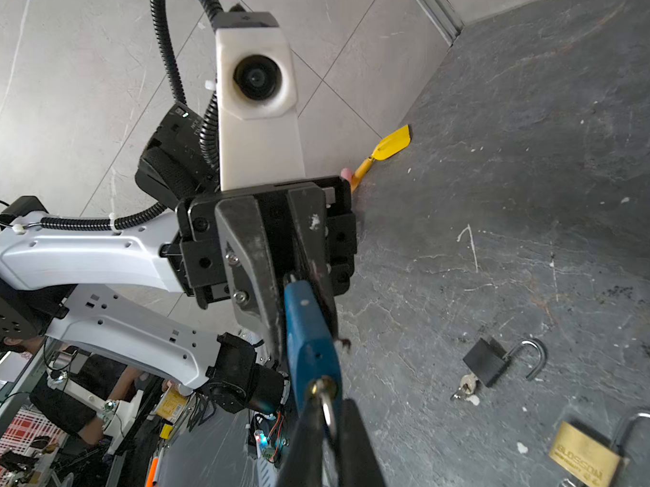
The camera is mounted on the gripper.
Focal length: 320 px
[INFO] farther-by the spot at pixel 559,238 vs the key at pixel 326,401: 221mm
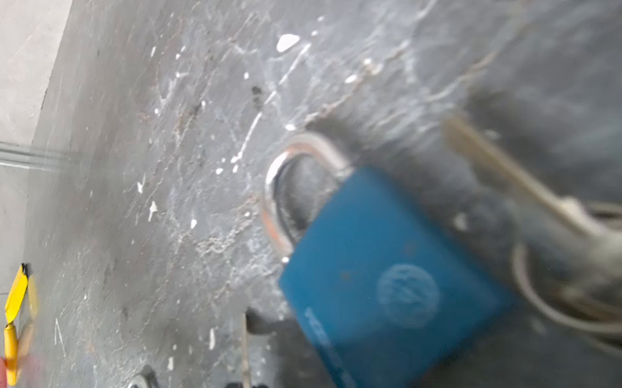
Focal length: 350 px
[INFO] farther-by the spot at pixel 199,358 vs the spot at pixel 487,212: 60mm
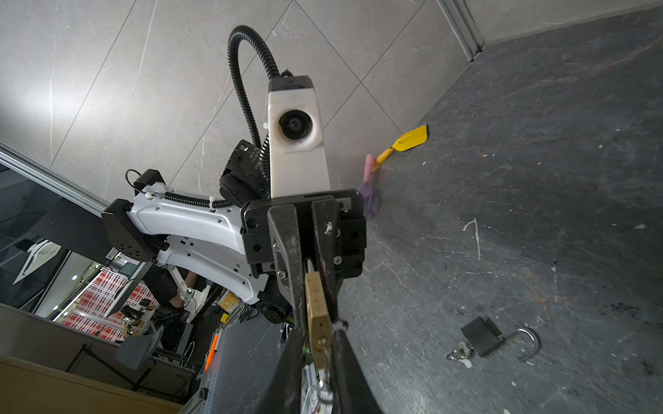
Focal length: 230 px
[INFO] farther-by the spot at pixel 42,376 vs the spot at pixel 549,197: 1282mm
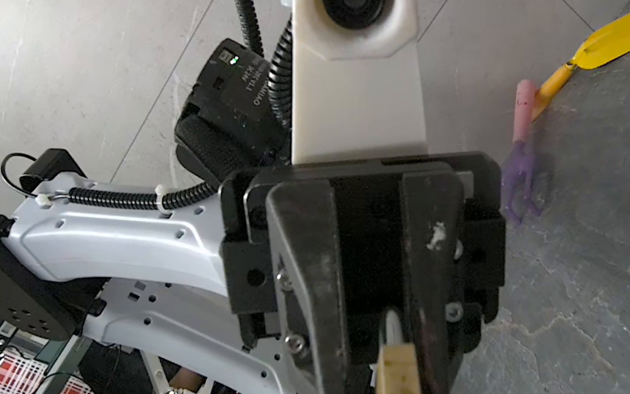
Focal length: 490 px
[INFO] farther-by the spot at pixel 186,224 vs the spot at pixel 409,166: 193mm
